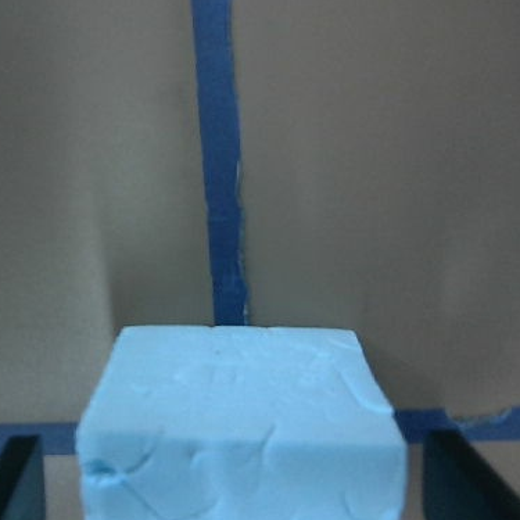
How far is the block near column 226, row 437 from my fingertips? 5.0cm.
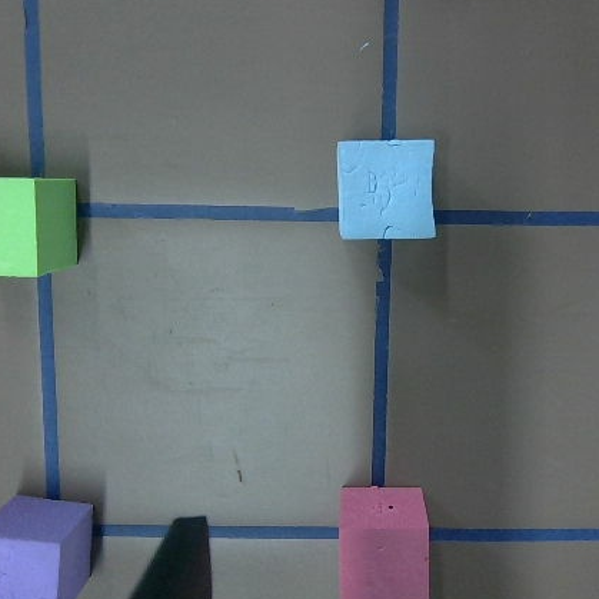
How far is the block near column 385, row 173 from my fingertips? 26.6cm.
